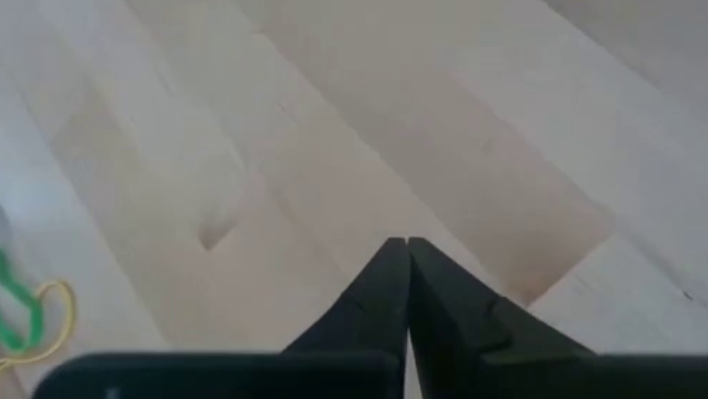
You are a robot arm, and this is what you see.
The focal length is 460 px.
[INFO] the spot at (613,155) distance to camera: 16.9 centimeters
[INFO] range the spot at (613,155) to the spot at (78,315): 27.2 centimeters
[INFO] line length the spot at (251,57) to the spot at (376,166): 9.1 centimeters
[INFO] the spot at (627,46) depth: 17.2 centimeters
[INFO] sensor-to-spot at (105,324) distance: 24.5 centimeters
